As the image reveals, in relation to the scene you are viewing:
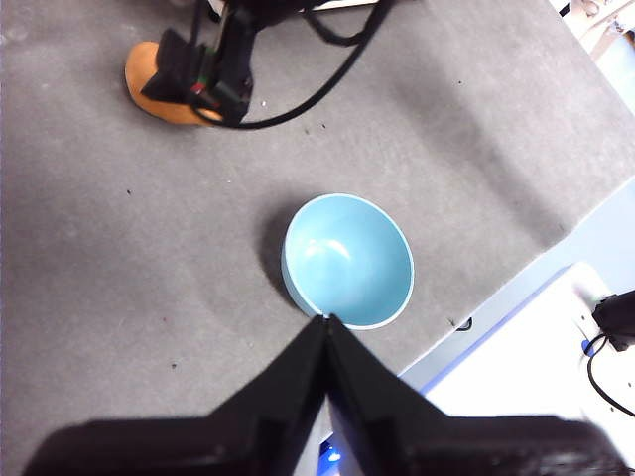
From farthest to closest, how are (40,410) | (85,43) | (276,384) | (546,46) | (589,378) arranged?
(546,46), (589,378), (85,43), (40,410), (276,384)

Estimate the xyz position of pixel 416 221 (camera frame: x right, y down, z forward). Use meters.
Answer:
(0.101, -0.019, 0.497)

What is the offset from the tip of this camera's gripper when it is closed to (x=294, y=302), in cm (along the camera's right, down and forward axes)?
(-2.9, 2.8, 27.8)

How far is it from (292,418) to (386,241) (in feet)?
1.14

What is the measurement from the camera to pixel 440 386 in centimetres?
42.9

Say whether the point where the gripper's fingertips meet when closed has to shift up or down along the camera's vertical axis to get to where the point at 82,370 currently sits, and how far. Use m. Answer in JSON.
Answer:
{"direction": "down", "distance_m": 0.062}

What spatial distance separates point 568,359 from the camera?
0.51 m

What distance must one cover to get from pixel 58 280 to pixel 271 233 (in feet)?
0.57

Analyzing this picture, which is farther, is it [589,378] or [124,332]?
[589,378]

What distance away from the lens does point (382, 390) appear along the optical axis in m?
0.09

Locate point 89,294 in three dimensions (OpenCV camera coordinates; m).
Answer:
(-0.173, 0.041, 0.334)

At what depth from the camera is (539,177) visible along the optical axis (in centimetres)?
61.8

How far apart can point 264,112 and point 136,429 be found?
0.44 meters

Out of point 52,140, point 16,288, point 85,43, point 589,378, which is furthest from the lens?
point 589,378

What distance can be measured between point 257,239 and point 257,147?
0.323 feet

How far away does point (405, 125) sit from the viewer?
54.6 cm

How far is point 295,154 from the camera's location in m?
0.46

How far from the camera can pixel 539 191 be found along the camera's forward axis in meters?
0.61

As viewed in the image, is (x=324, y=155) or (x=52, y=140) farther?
(x=324, y=155)

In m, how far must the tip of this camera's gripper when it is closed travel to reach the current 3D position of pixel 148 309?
0.26

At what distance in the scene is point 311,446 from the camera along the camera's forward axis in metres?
0.10

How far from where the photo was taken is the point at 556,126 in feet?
2.23

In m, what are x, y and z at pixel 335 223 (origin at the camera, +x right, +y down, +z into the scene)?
(0.010, -0.014, 0.420)

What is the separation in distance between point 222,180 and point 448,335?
271 millimetres

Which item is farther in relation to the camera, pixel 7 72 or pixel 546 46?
pixel 546 46

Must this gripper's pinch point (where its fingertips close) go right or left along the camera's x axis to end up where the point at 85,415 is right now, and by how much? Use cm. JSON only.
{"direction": "left", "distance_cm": 16.2}
